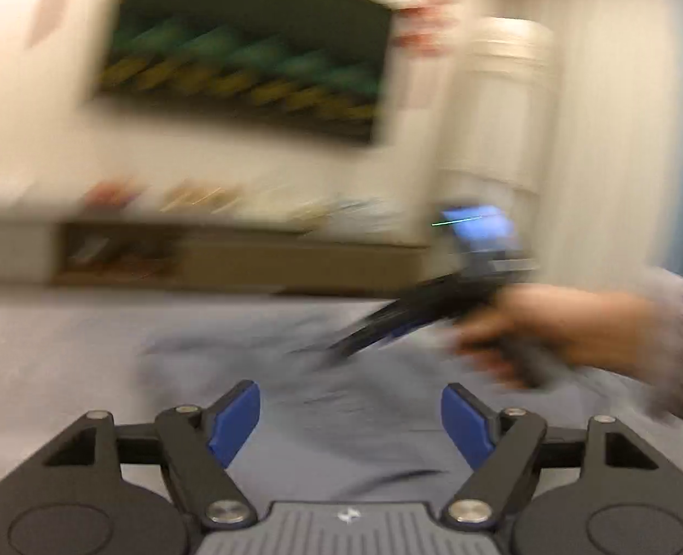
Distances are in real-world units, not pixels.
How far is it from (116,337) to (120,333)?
13mm

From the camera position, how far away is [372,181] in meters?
2.166

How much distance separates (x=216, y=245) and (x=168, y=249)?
31.7 centimetres

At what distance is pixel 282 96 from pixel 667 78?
6.393ft

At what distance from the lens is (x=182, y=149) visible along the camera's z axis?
1.666 metres

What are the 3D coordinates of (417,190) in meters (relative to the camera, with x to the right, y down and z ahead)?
(0.441, -0.513, 2.318)

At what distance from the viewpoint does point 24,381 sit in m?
0.291

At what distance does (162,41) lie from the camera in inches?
53.88

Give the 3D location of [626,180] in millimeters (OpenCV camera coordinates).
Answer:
(1440, -512, 1651)

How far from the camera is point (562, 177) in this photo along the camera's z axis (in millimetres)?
1957

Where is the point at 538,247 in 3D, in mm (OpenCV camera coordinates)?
(1113, -181, 2117)

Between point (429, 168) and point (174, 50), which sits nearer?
point (174, 50)

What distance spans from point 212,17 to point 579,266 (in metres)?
2.150

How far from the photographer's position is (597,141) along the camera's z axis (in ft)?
5.787

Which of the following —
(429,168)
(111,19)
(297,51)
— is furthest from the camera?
(429,168)

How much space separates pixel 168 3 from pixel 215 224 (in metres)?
1.006

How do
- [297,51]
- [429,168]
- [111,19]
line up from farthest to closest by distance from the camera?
[429,168] → [297,51] → [111,19]

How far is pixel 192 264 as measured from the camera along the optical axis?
1.488 m

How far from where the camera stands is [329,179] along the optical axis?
2.048 metres

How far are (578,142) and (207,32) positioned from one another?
192.6 cm

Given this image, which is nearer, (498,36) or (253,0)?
(253,0)

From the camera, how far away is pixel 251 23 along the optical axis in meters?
1.505

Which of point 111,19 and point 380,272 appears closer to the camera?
point 111,19
